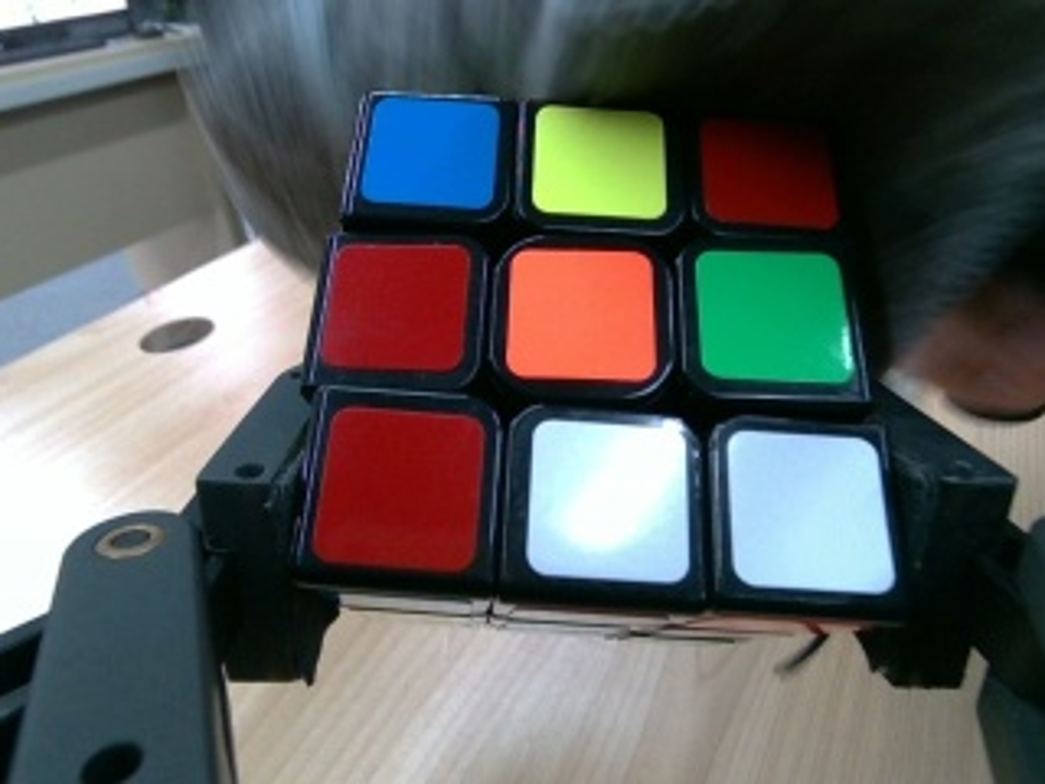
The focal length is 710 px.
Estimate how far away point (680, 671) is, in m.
0.23
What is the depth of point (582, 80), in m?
0.09
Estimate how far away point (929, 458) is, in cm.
7.6
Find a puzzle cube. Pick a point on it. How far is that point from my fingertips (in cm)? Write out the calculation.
Where the fingertips would meet: at (552, 438), depth: about 11.4 cm
Puzzle cube: at (599, 351), depth: about 8.2 cm
Ahead = object depth - fingertip depth = 8.2 - 11.4 = -3.2 cm
Right of the fingertips: about 0.3 cm
Down from the fingertips: about -1.2 cm
Total distance = sqrt(ahead^2 + right^2 + down^2) = sqrt((-3.2)^2 + 0.3^2 + (-1.2)^2) = 3.4 cm
